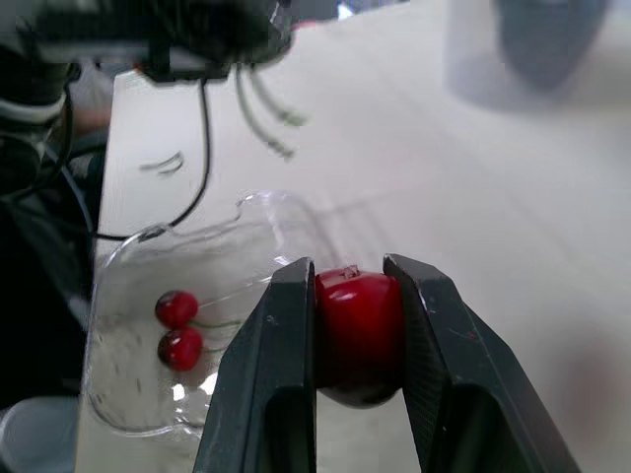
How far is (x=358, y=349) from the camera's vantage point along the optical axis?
0.076m

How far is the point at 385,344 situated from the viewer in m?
0.076

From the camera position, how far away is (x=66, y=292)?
0.887 metres

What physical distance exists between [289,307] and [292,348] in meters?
0.010

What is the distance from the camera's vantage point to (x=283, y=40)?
0.125m

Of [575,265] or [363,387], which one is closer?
[363,387]

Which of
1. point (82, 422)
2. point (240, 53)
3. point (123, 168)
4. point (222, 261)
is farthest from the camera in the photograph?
point (123, 168)

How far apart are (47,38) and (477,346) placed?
175 millimetres

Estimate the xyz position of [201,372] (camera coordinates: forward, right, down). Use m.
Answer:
(0.279, -0.083, 0.097)

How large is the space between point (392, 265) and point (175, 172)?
0.414 meters

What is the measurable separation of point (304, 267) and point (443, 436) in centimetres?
4.3

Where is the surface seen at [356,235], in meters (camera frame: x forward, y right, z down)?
(0.347, 0.036, -0.003)

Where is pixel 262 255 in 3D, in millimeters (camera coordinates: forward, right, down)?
(339, -47, 15)

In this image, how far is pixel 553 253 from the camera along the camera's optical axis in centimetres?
30.2

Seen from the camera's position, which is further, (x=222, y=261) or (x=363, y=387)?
(x=222, y=261)

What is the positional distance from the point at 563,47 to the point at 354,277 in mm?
440

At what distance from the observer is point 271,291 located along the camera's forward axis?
0.077 metres

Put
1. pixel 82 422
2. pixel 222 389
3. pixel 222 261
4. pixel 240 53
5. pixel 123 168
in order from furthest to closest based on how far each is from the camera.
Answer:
pixel 123 168 → pixel 222 261 → pixel 82 422 → pixel 240 53 → pixel 222 389

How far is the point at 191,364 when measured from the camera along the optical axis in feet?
0.896

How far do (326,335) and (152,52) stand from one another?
0.142 metres

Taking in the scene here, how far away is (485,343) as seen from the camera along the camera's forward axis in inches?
2.49

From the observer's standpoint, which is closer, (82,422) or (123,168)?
(82,422)

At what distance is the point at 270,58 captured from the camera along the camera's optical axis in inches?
5.28
